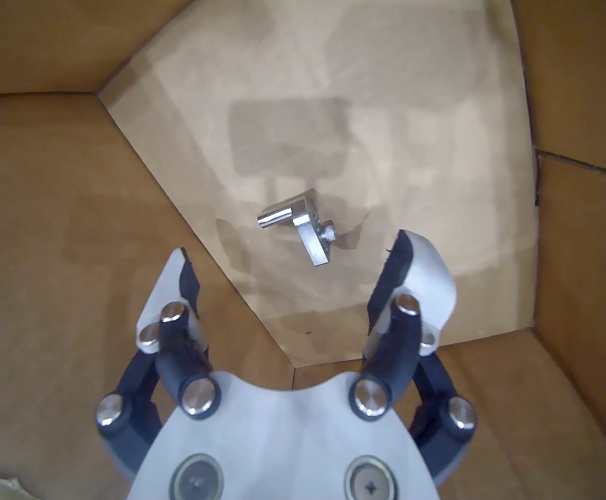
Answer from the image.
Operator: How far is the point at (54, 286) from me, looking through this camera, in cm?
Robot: The point at (54, 286) sits about 9.2 cm away.
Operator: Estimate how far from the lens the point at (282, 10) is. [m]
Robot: Depth: 0.103 m.
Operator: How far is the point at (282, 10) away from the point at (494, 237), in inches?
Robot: Close to 7.2 in.
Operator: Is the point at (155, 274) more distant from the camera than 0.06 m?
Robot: Yes
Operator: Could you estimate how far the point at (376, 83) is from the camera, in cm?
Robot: The point at (376, 83) sits about 11.2 cm away.
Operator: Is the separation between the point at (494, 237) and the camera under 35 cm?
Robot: Yes
